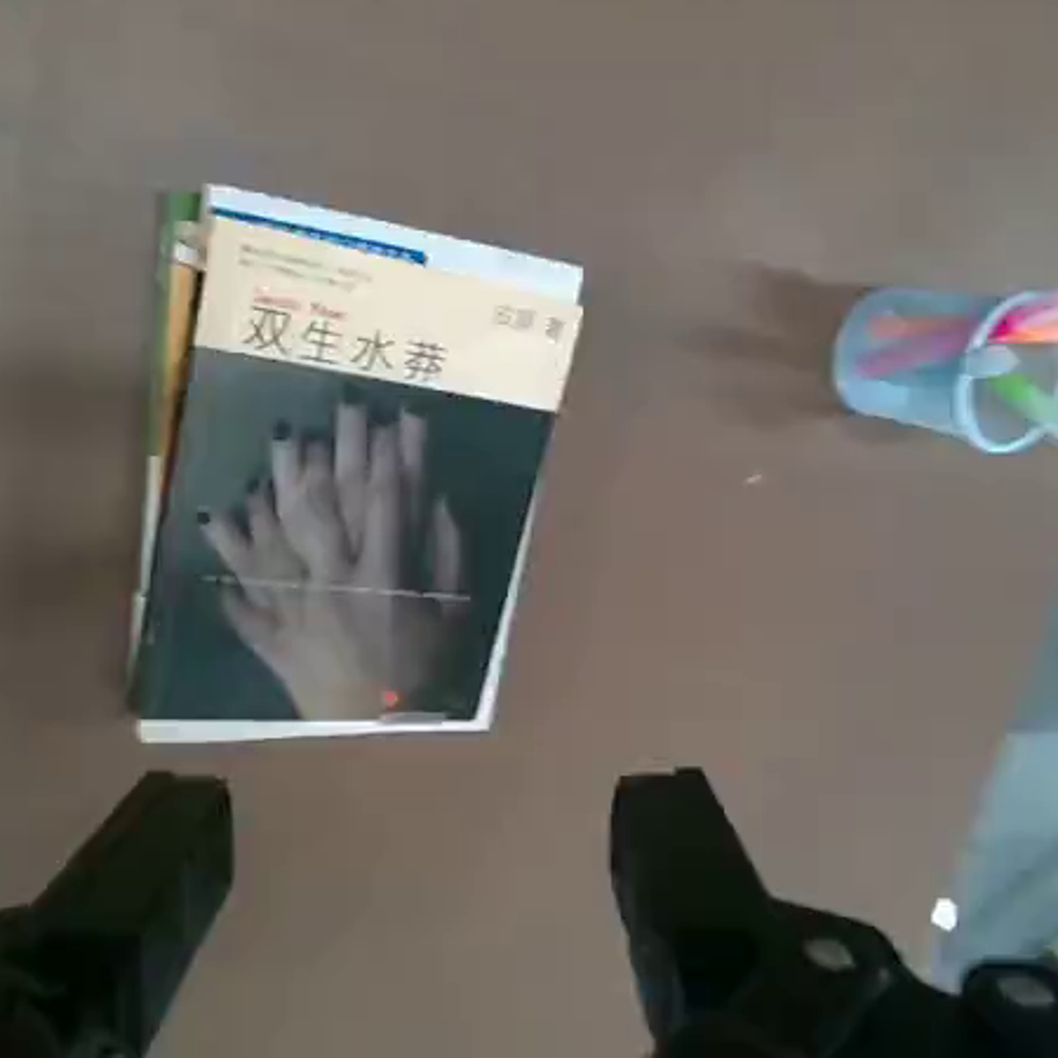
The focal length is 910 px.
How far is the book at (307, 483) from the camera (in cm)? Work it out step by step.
True size ≈ 16.0 cm
Endpoints: (175, 464), (529, 517)
Size in pixels = √((529 − 175)² + (517 − 464)²) = 358 px
Distance = focal length × true size ÷ size in pixels = 910 × 16.0 ÷ 358 = 40.7 cm
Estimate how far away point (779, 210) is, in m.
0.519
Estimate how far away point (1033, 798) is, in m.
2.424
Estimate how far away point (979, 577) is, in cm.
68.7
